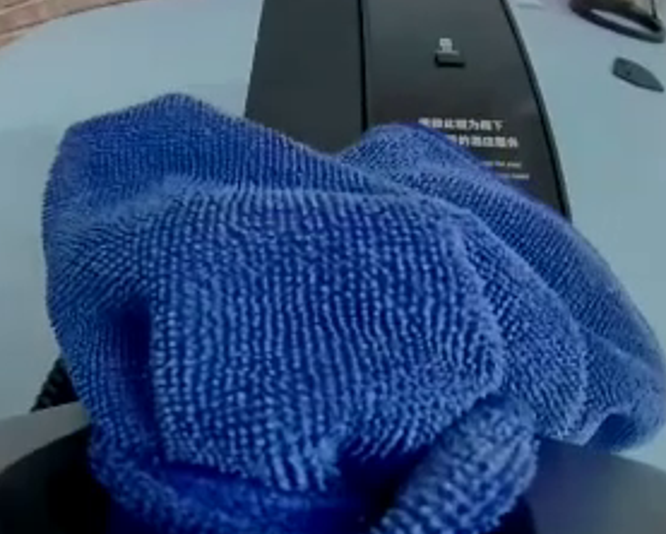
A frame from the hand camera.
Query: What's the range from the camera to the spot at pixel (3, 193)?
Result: about 0.194 m
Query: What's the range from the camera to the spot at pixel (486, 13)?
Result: about 0.140 m
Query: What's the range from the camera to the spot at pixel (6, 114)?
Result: about 0.265 m
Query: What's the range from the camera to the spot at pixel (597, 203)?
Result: about 0.186 m
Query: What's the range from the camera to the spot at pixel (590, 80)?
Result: about 0.273 m
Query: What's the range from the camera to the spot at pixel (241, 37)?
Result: about 0.341 m
